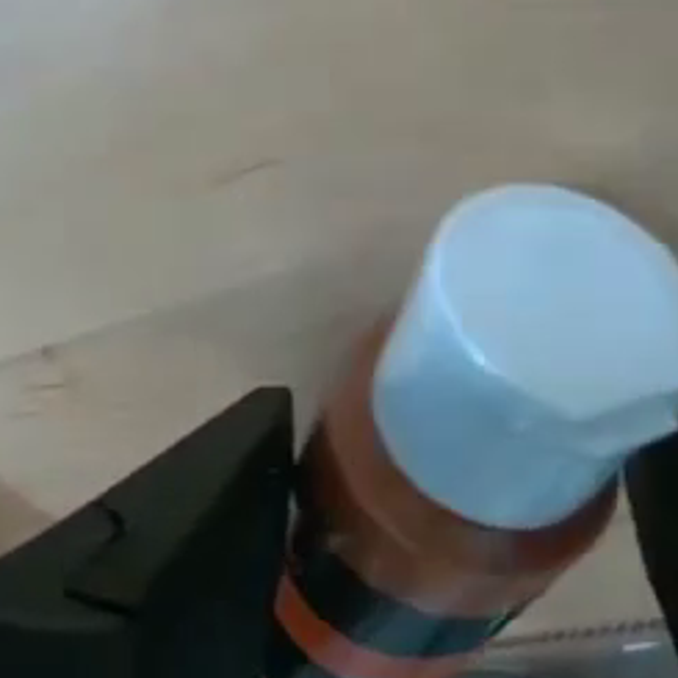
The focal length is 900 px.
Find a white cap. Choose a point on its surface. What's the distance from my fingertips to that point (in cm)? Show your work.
Where the fingertips would meet: pixel (464, 420), depth ≈ 11.0 cm
White cap: pixel (549, 341), depth ≈ 7.7 cm
Forward = object depth - fingertip depth = 7.7 - 11.0 = -3.3 cm
Right of the fingertips ≈ 0.4 cm
Down from the fingertips ≈ -1.2 cm
Total distance = √(forward² + right² + down²) = √((-3.3)² + 0.4² + (-1.2)²) = 3.5 cm
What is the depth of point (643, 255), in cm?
8.5
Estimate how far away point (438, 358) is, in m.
0.08
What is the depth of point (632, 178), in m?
0.09
